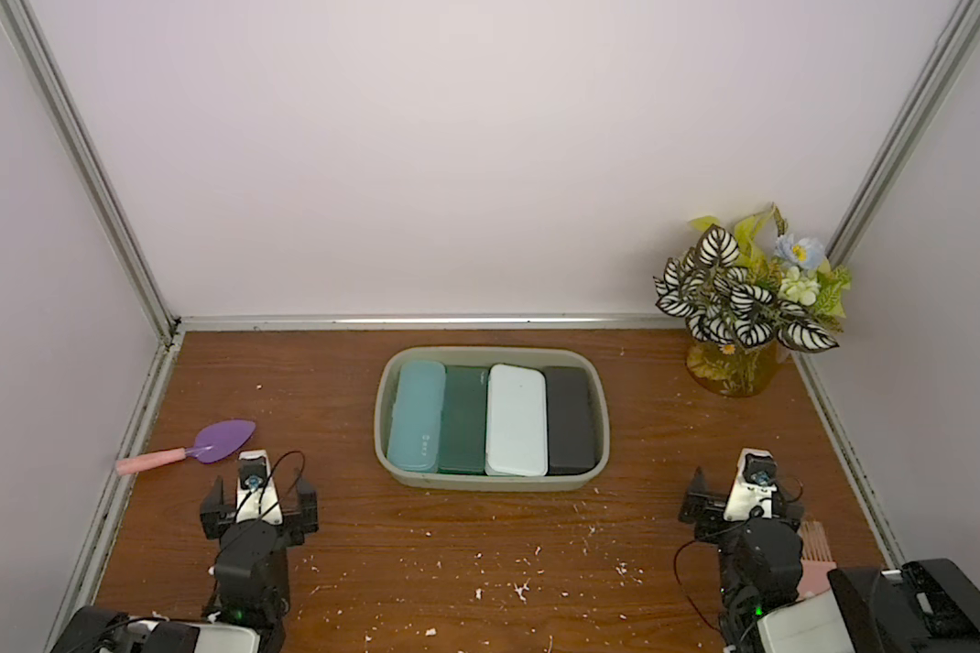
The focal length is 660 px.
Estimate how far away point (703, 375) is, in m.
1.132
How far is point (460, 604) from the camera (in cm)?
90.1
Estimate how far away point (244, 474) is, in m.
0.754
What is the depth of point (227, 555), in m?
0.682
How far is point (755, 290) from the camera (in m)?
0.883
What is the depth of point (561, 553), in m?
0.947
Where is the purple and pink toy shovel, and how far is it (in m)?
(220, 439), 1.078 m
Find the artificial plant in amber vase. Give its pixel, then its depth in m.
(745, 292), 0.888 m
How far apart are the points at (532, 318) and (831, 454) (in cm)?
55.3
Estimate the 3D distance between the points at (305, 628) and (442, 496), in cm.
26.8
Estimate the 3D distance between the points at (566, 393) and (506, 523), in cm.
23.5
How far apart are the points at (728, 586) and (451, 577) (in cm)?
35.6
